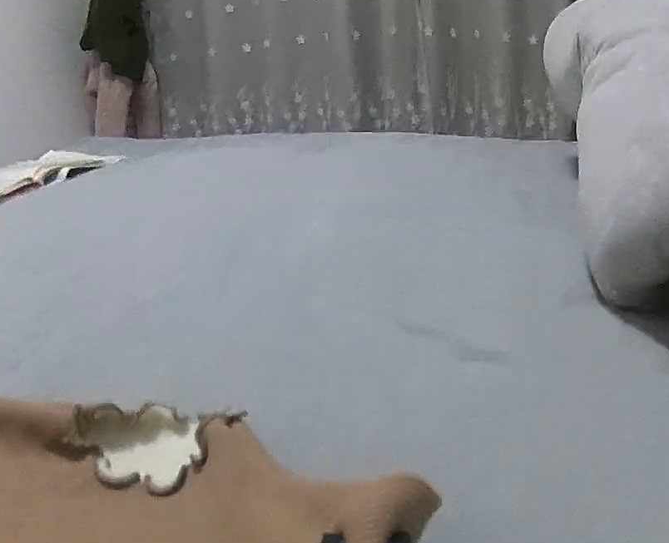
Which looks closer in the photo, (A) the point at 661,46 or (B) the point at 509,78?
(A) the point at 661,46

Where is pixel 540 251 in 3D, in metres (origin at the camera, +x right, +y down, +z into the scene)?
(0.189, -0.023, 0.555)

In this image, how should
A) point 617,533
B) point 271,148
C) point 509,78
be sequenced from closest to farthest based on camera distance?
point 617,533 < point 271,148 < point 509,78

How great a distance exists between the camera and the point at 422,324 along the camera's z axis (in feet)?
1.368

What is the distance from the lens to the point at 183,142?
58.20 inches

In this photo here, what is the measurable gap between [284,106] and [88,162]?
4.171 ft

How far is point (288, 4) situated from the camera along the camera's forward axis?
232.8 cm

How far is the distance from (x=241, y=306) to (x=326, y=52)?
6.820ft

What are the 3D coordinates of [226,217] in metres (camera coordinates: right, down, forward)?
(-0.126, -0.066, 0.725)

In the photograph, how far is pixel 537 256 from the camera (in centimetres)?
54.2

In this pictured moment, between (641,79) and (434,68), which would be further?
(434,68)

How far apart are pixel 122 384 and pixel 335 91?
216.3cm

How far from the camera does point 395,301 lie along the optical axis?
45.8 cm

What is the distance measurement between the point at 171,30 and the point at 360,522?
2.732 meters

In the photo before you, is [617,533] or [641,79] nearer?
[617,533]

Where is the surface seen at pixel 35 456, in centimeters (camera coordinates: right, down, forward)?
(-13.7, 7.8, 24.9)

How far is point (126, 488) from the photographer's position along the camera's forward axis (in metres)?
0.233

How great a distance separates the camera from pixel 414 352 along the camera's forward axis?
37.9cm

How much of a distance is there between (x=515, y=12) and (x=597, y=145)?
1868 mm

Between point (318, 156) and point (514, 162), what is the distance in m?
0.334

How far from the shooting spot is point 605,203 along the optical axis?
1.397 ft

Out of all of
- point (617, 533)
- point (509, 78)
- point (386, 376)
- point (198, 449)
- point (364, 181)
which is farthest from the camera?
point (509, 78)

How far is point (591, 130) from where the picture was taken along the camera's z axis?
49.2cm
